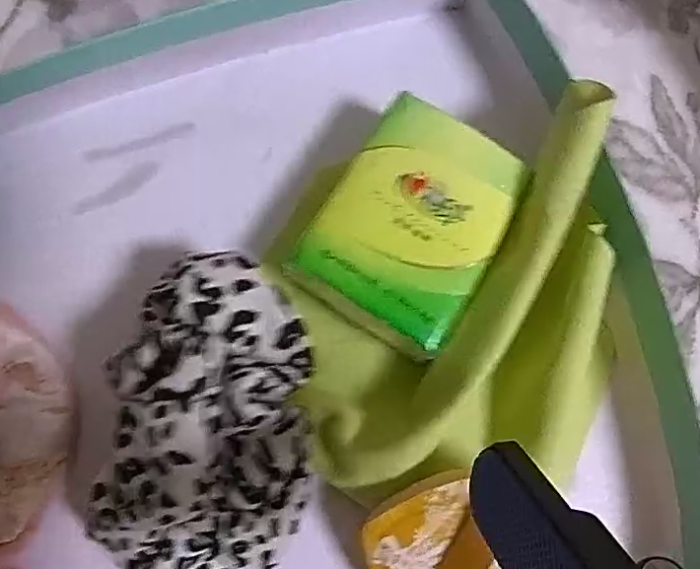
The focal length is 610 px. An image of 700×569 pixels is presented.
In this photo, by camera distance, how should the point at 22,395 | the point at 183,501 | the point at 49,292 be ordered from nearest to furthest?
1. the point at 183,501
2. the point at 22,395
3. the point at 49,292

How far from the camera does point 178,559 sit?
5.45 inches

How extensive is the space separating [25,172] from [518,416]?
6.69 inches

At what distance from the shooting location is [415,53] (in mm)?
198

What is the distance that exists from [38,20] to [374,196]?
0.472ft

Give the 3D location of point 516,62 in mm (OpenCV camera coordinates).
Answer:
(59, -72, 190)

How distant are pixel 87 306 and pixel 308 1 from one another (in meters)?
0.116

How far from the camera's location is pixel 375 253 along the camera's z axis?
0.155 metres

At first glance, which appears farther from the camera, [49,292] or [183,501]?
[49,292]

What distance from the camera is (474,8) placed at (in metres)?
0.196

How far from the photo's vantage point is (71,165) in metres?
0.176

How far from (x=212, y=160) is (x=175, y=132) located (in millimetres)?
16

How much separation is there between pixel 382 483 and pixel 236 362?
0.056 meters

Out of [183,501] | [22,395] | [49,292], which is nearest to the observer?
[183,501]

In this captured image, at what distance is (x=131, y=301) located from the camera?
0.170 meters

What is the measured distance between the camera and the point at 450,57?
19.9cm

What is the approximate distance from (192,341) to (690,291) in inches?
6.81

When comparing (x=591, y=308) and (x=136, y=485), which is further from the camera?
(x=591, y=308)

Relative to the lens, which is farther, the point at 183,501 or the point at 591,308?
the point at 591,308

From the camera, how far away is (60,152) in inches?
6.94

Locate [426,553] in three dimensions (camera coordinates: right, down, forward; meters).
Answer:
(0.022, 0.068, 0.145)

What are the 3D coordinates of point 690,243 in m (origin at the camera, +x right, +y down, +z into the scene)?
(0.128, -0.014, 0.200)

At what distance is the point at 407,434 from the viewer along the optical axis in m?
0.155
